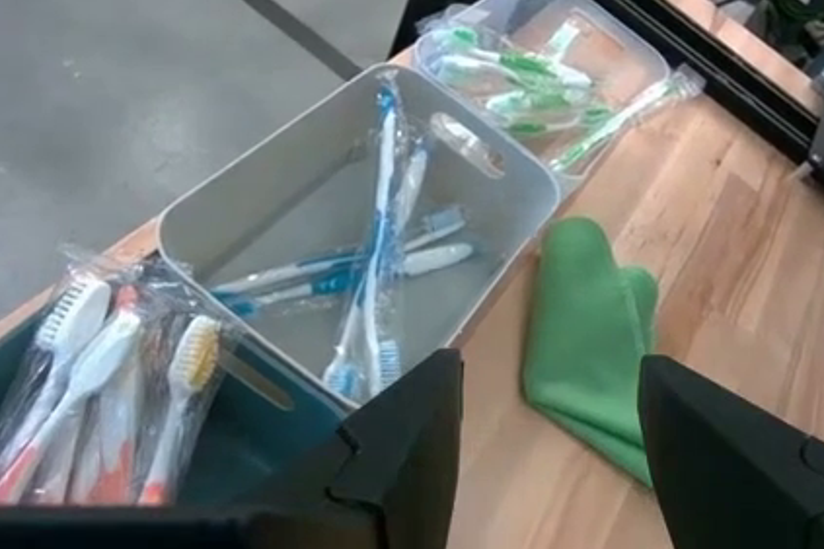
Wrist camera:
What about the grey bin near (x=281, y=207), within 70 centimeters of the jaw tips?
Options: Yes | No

Yes

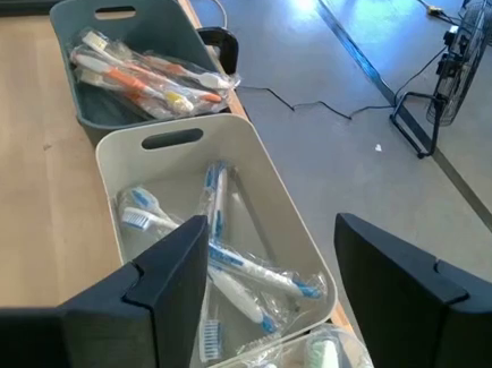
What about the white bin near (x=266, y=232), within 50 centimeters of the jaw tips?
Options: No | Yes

Yes

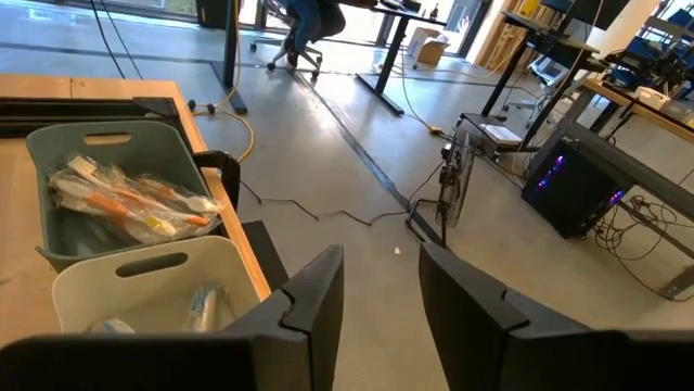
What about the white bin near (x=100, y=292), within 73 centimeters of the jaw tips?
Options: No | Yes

Yes

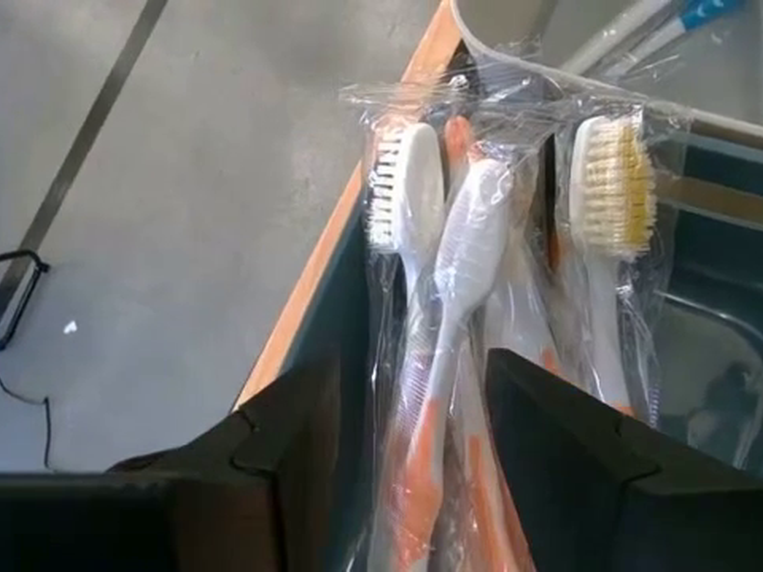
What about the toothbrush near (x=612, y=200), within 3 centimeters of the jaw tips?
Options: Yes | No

No

